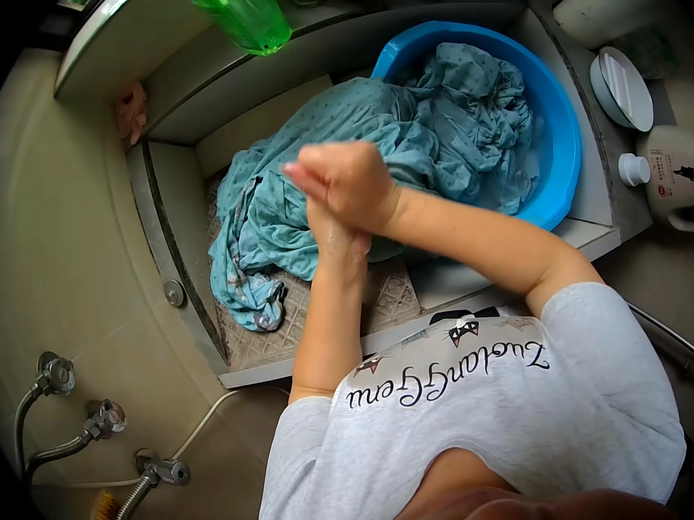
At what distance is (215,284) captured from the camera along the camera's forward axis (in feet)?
1.265

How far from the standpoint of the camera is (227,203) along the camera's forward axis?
39.2 cm

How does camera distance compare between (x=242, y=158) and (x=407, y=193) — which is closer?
(x=407, y=193)

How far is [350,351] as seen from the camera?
31.1cm

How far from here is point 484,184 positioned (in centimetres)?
41.6

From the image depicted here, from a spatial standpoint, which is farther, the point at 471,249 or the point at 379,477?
the point at 471,249

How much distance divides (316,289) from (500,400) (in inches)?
8.46

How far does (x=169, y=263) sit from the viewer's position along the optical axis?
36.5 centimetres

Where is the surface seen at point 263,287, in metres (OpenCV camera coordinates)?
(-0.128, 0.041, 0.391)

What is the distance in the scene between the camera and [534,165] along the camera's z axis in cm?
37.1

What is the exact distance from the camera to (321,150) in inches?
8.47

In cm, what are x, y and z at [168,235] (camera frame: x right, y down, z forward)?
(-29.5, -4.2, 36.7)

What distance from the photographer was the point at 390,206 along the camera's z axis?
243mm

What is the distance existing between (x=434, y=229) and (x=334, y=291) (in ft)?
0.408

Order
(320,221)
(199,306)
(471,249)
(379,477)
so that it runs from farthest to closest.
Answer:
1. (199,306)
2. (320,221)
3. (471,249)
4. (379,477)

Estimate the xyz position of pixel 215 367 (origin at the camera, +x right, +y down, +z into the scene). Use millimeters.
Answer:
(-233, 183, 399)

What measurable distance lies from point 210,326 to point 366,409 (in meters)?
0.322

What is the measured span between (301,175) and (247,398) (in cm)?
47.7

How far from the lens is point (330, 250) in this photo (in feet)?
0.892

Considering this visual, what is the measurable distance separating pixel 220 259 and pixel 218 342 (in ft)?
0.489

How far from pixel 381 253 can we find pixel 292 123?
252mm

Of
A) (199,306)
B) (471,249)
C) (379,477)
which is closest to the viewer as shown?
(379,477)
